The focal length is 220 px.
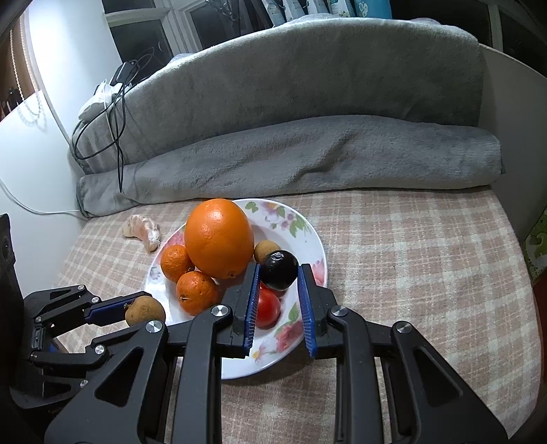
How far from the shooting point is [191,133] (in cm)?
29.7

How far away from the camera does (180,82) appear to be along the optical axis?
0.757ft

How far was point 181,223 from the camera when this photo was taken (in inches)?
11.64

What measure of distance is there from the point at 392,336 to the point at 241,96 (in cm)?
28.3

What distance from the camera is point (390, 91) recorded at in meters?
0.192

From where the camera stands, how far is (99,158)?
369 mm

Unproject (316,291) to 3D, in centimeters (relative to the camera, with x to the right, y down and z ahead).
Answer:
(2.0, 3.2, 9.5)

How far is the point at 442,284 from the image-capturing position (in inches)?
5.68

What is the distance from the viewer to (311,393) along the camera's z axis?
12.1 cm

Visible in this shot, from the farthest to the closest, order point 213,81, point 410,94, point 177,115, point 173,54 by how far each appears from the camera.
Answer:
point 173,54
point 177,115
point 213,81
point 410,94

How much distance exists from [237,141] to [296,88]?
0.102 metres

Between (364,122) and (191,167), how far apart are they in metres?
0.238

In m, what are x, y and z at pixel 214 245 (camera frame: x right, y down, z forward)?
(-0.047, 0.019, 0.168)

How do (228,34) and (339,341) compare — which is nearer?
(339,341)

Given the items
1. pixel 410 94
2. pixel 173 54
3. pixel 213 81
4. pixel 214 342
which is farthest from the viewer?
pixel 173 54

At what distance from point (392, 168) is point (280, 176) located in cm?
13.4

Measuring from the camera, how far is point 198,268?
182 mm

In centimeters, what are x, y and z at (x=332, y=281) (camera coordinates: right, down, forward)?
(5.3, 5.4, 18.3)

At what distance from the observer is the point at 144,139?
31.6 cm

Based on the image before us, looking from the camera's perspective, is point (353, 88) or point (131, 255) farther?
point (131, 255)

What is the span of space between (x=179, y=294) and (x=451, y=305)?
239 mm

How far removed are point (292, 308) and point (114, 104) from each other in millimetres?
415
